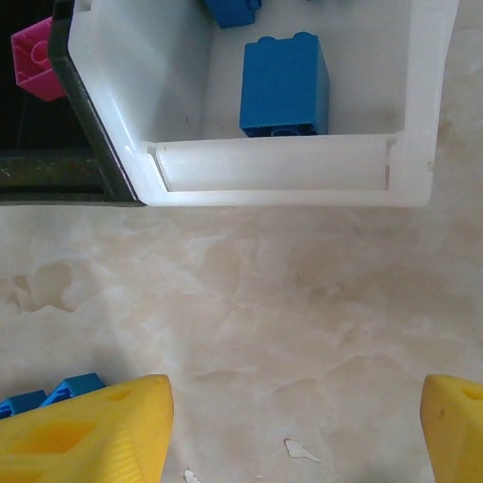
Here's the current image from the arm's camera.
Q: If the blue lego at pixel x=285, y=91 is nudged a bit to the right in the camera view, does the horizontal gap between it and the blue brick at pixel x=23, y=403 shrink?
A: no
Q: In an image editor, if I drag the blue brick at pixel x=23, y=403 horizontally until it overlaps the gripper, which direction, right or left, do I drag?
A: right
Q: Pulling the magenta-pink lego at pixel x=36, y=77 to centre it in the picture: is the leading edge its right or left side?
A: right
